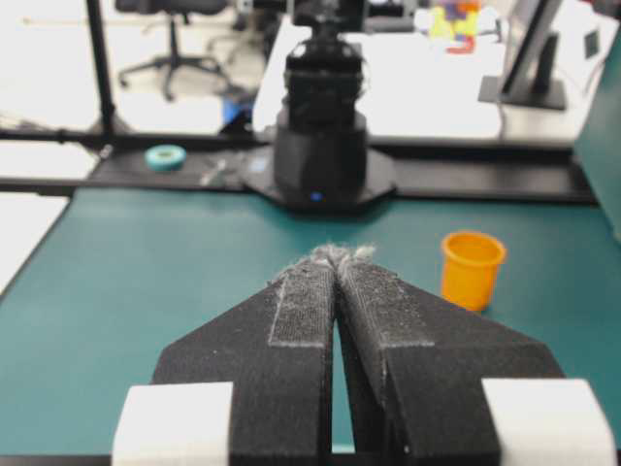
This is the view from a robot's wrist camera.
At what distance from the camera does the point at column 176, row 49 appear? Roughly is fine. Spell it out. two hundred sixty-five centimetres
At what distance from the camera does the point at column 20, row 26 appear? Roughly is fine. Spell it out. two hundred fifty-three centimetres
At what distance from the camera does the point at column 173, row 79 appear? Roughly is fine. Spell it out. two hundred forty-three centimetres
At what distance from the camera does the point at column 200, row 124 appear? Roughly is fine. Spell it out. two hundred two centimetres
